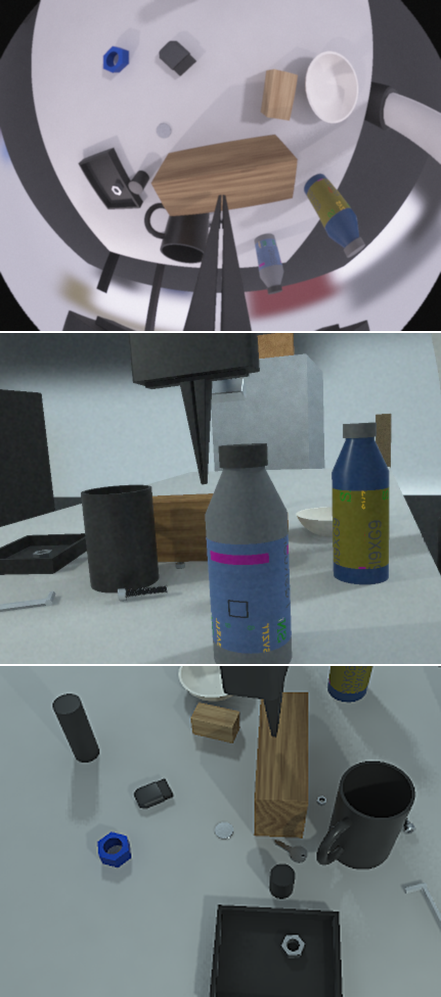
How much distance separates the camera from the bottle located at (334,214)?
6.4 in
Estimate the distance between the camera and the mug located at (181,234).
7.1 in
For this image, determine the depth of the bowl located at (332,87).
6.0 in
depth of the block located at (227,174)
5.6 in
What is the distance between the camera and the plug located at (177,57)?
5.2 in
How far is the cap located at (139,182) from where the picture was taken?
8.0 in
What's the camera depth reading for the coin located at (163,130)?
7.4 in
